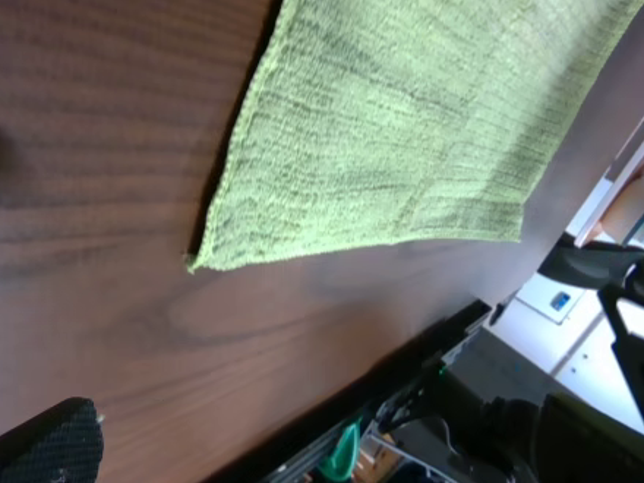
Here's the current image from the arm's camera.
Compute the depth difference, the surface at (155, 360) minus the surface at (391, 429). About -27.0 centimeters.
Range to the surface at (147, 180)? Maybe 13.1 centimeters.
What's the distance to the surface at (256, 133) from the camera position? Roughly 15.1 centimeters from the viewpoint.
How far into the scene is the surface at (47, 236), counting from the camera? 11.7 centimeters, roughly.
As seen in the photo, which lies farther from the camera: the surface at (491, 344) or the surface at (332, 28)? I'd go with the surface at (491, 344).
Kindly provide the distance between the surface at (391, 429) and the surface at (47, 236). About 40.4 centimeters apart.
